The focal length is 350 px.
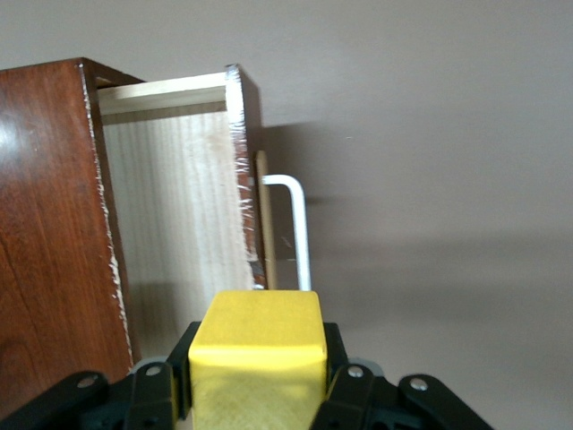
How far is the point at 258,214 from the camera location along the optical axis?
263 millimetres

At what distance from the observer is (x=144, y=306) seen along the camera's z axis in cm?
34.3

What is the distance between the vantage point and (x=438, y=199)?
409mm

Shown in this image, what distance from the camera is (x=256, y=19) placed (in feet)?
1.358

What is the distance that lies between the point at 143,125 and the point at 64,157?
8.8 centimetres

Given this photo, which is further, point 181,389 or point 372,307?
point 372,307

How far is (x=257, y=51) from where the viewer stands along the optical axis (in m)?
0.419

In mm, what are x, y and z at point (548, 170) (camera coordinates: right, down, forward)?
(292, -51, 385)

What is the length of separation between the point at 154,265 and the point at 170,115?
0.143 metres

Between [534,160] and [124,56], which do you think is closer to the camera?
[534,160]

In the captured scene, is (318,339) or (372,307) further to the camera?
(372,307)

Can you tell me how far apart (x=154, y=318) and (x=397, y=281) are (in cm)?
28.5

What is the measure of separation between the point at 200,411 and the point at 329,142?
34.4cm

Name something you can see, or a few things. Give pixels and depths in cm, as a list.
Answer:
- yellow block (258, 345): 13.1 cm

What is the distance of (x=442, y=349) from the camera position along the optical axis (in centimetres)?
43.4

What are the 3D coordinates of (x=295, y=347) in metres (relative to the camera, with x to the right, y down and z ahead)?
(0.002, 0.050, 0.131)

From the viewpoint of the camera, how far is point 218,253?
0.323 m

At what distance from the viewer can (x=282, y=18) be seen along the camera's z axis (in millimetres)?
409
